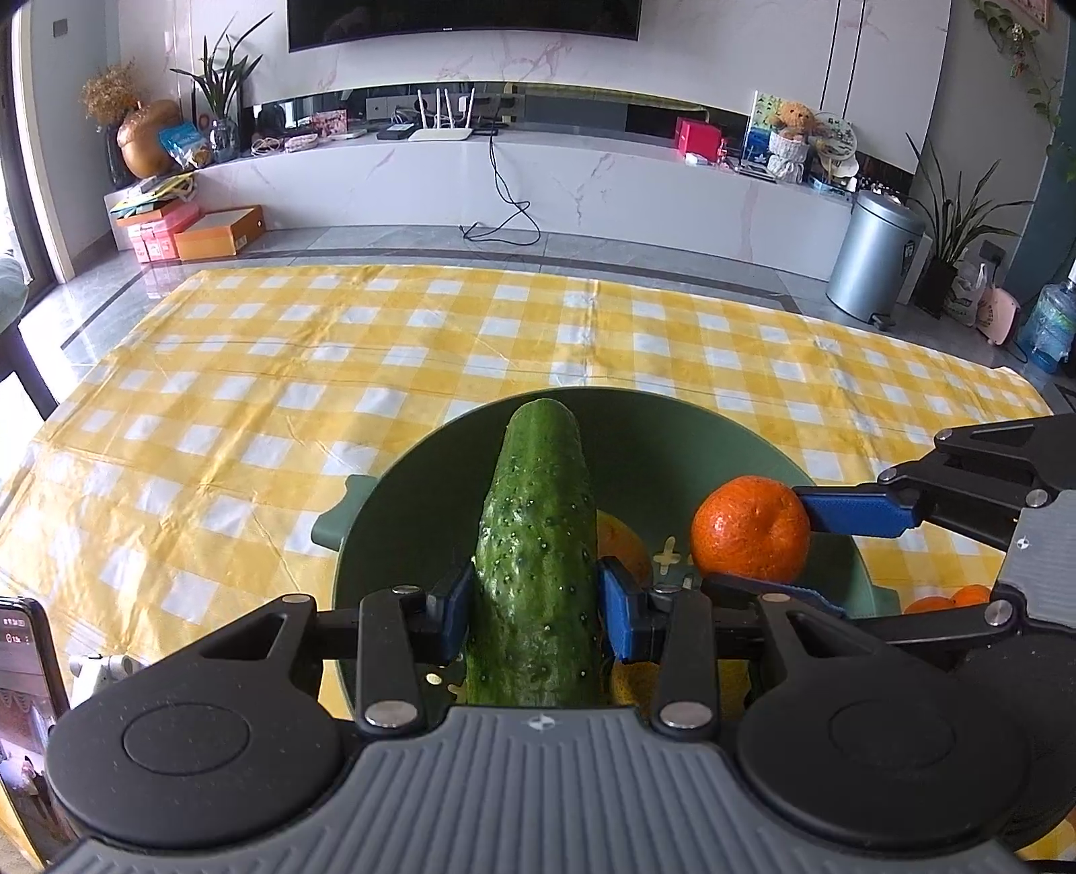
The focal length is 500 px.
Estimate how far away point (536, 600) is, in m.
0.123
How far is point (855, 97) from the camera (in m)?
1.207
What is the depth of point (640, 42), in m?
1.233
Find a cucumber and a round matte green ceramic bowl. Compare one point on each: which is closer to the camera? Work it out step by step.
Cucumber: at (532, 645), depth ≈ 11.5 cm
Round matte green ceramic bowl: at (659, 453), depth ≈ 23.6 cm
Compare the depths: 11.5 < 23.6
Closer to the camera: cucumber
